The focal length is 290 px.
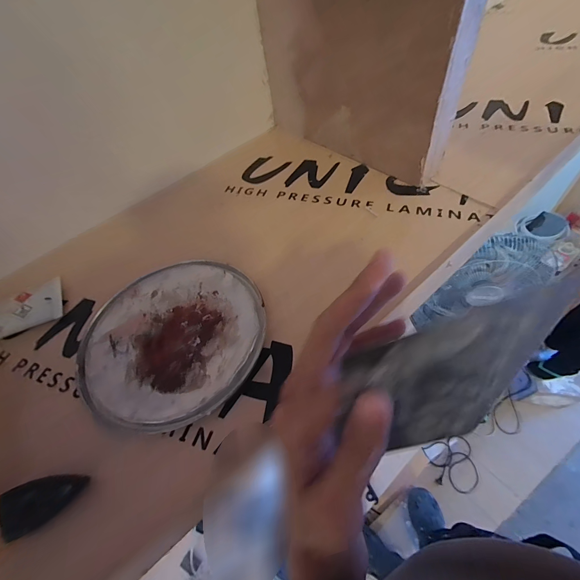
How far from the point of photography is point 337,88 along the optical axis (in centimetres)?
32.3

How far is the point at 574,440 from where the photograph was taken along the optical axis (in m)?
1.786

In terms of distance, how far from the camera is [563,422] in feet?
6.042

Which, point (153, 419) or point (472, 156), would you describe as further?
point (472, 156)

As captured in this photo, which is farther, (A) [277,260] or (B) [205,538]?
(B) [205,538]

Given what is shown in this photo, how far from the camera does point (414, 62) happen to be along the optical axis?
9.85 inches

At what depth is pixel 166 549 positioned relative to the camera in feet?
0.643

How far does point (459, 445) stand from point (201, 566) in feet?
5.176

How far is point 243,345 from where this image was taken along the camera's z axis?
9.22 inches

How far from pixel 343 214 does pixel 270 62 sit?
23.1cm

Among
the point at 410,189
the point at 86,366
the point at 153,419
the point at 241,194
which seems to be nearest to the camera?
the point at 153,419

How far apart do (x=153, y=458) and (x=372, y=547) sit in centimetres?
140.6

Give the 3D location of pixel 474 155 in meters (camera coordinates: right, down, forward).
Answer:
(0.214, -0.157, 0.342)

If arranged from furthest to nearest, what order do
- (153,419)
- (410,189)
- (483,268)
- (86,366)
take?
(483,268) > (410,189) > (86,366) > (153,419)

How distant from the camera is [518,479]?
1.742 meters

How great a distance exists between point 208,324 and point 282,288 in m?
0.071

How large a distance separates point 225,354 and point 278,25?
360 mm

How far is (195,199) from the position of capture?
0.394 metres

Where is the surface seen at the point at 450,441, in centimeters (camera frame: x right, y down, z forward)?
(102.0, 96.5, 186.9)

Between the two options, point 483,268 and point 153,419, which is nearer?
point 153,419

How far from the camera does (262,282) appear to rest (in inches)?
10.19

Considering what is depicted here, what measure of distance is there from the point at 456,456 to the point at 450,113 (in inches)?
82.88

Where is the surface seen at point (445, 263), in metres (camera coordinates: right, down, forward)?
(0.137, -0.024, 0.259)
